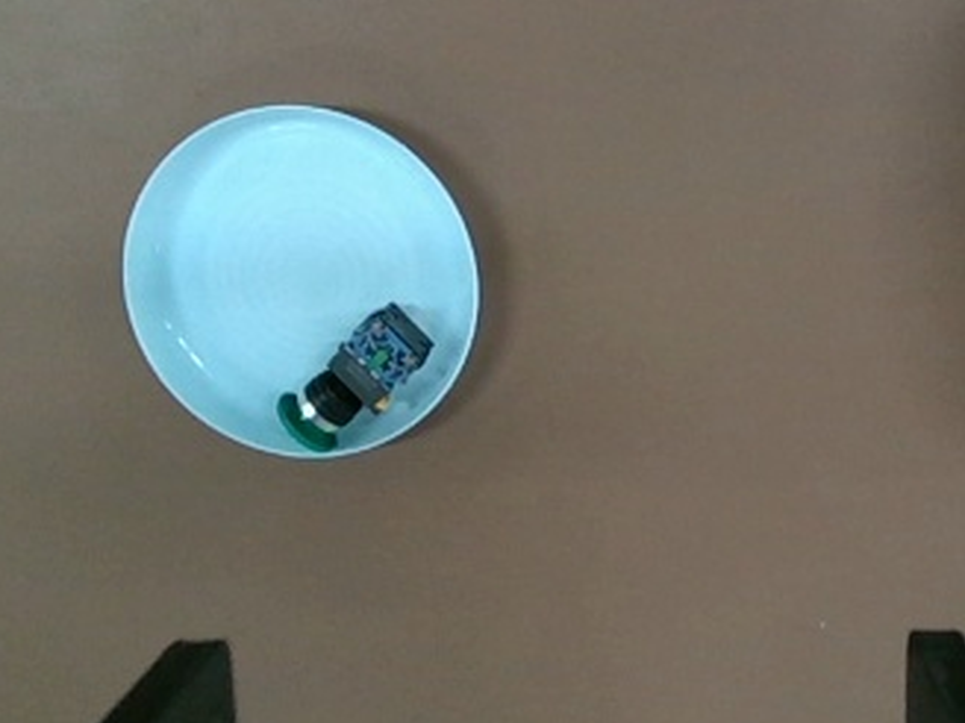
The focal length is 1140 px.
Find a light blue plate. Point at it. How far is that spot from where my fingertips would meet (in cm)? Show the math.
Where the fingertips would meet: at (579, 657), depth ≈ 16.4 cm
Light blue plate: at (292, 221), depth ≈ 58.9 cm
Forward = object depth − fingertip depth = 58.9 − 16.4 = 42.5 cm
Right of the fingertips ≈ -17.5 cm
Down from the fingertips ≈ -6.5 cm
Straight-line distance = √(forward² + right² + down²) = √(42.5² + (-17.5)² + (-6.5)²) = 46.4 cm
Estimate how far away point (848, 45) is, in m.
0.559
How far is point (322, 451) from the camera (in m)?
0.586
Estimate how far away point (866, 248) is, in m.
0.577
